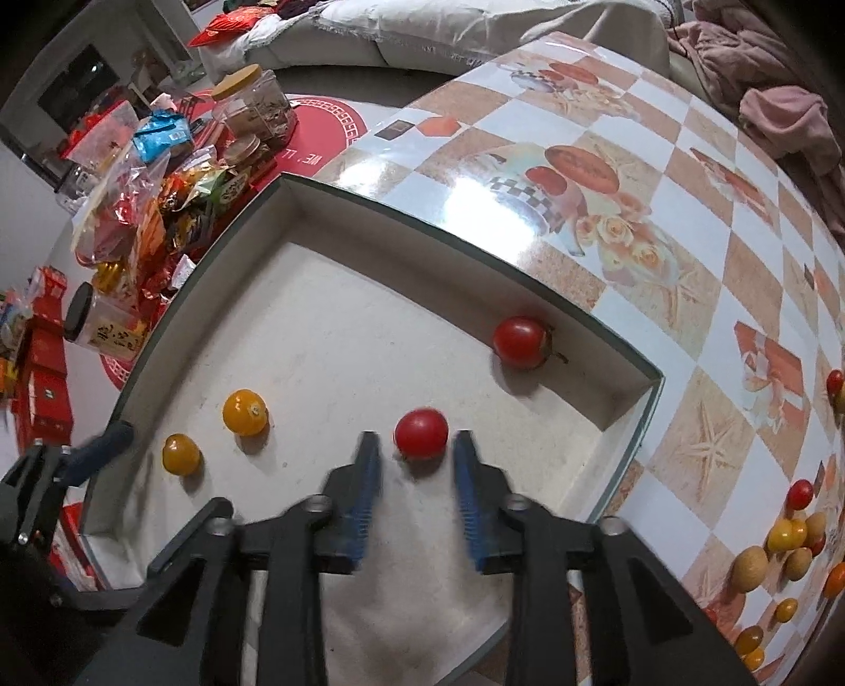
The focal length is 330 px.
Operator: Between the orange at (244, 410) and the red cherry tomato at (421, 434), which would max() with key set to pixel x return, the red cherry tomato at (421, 434) or the orange at (244, 410)?
Robot: The red cherry tomato.
Operator: Which way in the image would the orange at (244, 410) need to slide to cover the red cherry tomato at (421, 434), left or right?
Robot: Right.
